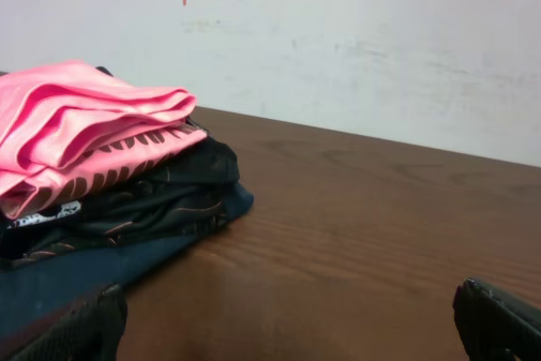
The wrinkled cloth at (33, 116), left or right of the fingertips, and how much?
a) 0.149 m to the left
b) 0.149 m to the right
a
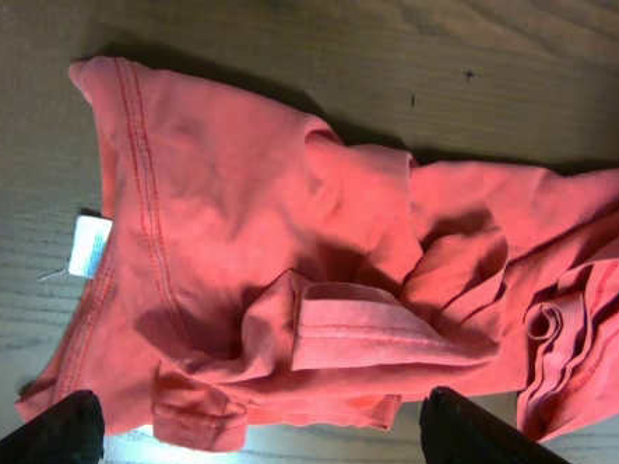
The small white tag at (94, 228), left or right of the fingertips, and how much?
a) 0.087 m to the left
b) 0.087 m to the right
a
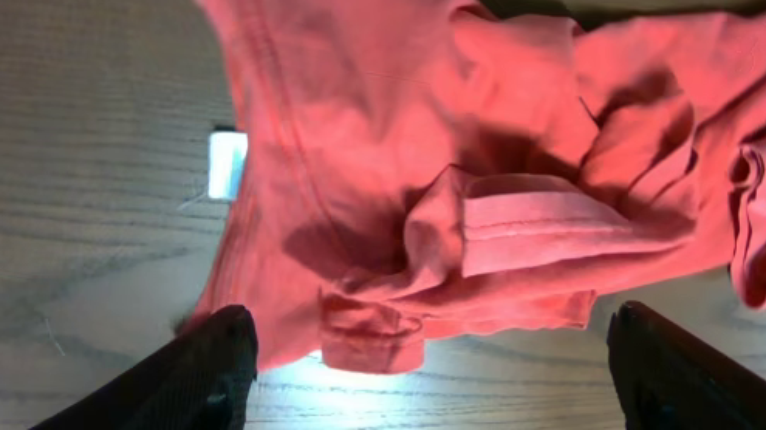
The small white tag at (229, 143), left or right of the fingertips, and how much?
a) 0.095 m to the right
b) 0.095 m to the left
b
